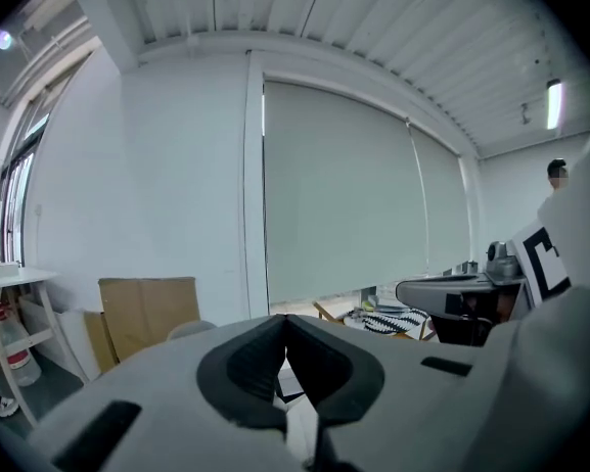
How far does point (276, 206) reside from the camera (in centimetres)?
95.8

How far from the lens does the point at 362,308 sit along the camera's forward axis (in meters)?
0.776

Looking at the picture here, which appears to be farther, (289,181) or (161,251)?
(289,181)

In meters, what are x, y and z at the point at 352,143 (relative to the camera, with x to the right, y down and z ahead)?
(0.473, -0.753, 1.125)

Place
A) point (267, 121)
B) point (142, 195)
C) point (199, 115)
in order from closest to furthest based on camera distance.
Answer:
point (142, 195) < point (199, 115) < point (267, 121)

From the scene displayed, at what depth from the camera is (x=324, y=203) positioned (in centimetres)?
104.7

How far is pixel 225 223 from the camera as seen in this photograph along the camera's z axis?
27.69 inches

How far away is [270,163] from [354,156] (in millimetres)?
675

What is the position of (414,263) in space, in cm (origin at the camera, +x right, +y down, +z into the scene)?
(116.6, 25.5, 129.7)

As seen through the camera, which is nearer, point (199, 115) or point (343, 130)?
point (199, 115)

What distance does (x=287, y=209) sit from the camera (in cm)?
97.8

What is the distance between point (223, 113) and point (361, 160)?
1046 millimetres

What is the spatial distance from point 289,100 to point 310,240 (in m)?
1.104

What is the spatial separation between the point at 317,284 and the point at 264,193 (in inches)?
27.43

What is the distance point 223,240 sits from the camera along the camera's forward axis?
27.46 inches

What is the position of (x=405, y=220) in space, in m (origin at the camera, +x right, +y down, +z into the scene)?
(1.014, -0.149, 1.265)

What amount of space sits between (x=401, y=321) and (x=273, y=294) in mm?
732

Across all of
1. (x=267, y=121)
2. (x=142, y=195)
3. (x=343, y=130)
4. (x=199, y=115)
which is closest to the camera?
(x=142, y=195)

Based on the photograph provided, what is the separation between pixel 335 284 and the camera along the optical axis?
1.054m

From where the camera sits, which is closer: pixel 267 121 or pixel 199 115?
pixel 199 115

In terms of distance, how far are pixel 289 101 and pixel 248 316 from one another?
1.508 metres

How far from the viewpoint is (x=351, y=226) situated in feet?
3.597

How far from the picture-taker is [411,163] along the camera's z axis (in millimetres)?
1340
